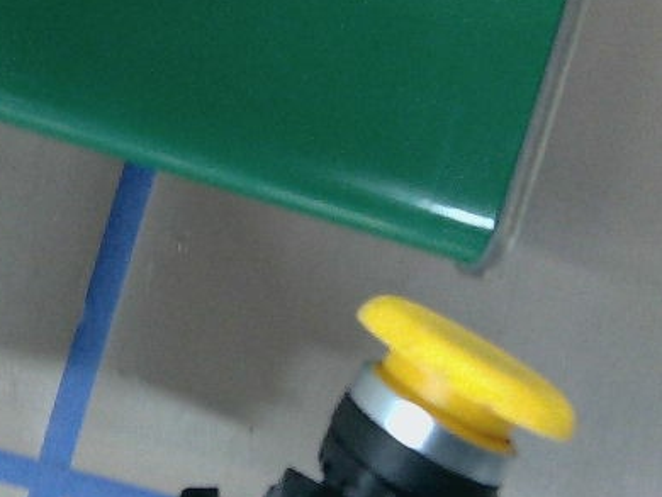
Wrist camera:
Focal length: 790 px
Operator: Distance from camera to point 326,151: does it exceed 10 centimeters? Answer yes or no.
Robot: yes
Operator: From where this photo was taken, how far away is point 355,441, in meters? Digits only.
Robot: 0.143
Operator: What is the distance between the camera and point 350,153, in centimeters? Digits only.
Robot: 18.0
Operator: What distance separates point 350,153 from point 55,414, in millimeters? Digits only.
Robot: 132
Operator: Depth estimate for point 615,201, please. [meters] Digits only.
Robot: 0.270
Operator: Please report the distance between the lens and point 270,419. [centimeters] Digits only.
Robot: 25.4
